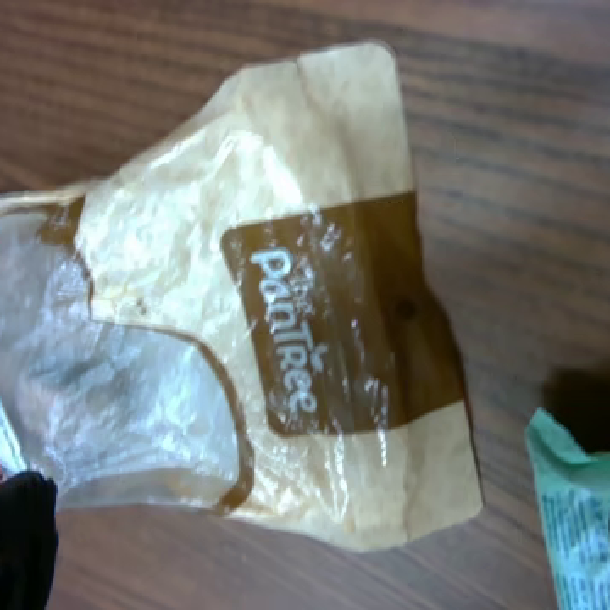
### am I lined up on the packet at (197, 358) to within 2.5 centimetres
No

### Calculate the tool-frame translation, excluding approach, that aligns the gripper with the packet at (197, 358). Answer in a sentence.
The alignment correction needed for the packet at (197, 358) in the end effector's frame is 5.0 centimetres left and 2.1 centimetres down.

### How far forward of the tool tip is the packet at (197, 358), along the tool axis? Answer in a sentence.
The forward distance from the fingertips along the tool axis to the packet at (197, 358) is 8.5 centimetres.

